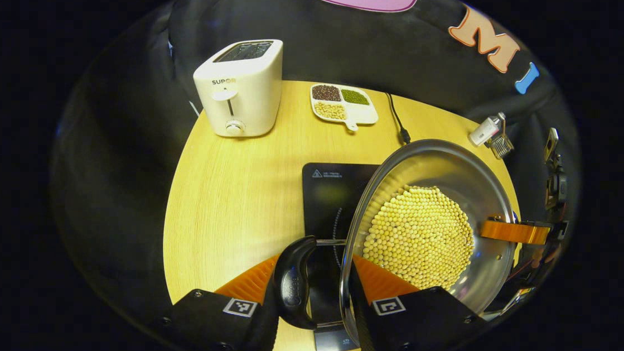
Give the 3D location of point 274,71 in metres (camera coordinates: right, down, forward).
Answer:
(-0.065, -0.202, 0.253)

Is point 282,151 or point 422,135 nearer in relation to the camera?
point 282,151

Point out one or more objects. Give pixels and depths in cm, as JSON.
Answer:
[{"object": "toaster", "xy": [239, 90], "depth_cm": 22.7}, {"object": "steel pot", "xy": [432, 170], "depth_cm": 18.0}, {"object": "wooden table", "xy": [225, 198], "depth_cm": 26.1}, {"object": "black side handle", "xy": [293, 283], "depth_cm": 9.9}, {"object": "induction cooktop", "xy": [328, 196], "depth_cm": 24.1}, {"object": "divided dish", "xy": [344, 104], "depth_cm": 39.1}]

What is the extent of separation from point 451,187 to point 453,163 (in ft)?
0.16

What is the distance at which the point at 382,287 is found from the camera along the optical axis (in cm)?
7.6

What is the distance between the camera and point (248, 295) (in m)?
0.07

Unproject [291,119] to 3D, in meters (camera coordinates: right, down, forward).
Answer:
(-0.043, -0.137, 0.362)

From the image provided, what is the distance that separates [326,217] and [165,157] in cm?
60.4

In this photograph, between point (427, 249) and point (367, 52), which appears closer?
point (427, 249)

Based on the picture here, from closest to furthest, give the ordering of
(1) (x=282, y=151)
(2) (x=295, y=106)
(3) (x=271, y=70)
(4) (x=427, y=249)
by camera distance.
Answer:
(4) (x=427, y=249), (3) (x=271, y=70), (1) (x=282, y=151), (2) (x=295, y=106)

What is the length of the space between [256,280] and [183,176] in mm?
280

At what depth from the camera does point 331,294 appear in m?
0.17

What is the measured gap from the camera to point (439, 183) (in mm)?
193

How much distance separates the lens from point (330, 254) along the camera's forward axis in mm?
198

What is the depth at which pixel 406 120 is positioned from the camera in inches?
16.63

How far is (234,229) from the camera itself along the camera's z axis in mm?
240

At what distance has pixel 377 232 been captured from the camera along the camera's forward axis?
172 millimetres

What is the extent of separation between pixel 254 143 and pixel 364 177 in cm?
21.1
